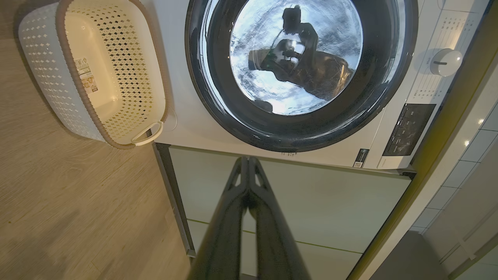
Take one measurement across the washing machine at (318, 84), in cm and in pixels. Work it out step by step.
True size ~ 70.7 cm
Endpoints: (170, 84), (450, 84)
Apparent size = 450 - 170 = 280 px
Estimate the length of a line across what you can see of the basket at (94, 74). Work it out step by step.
True size ~ 25.0 cm
Endpoints: (44, 95), (156, 49)
Apparent size = sqrt((156 - 44)**2 + (95 - 49)**2) = 121 px
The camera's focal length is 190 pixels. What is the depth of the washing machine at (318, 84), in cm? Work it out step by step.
Depth = focal length * true size / apparent size = 190 * 70.7 / 280 = 48.0 cm
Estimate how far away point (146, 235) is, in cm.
73.9
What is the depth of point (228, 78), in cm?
48.9
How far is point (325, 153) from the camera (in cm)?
55.6
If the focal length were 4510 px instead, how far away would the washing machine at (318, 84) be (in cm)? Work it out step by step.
Depth = focal length * true size / apparent size = 4510 * 70.7 / 280 = 1138.8 cm
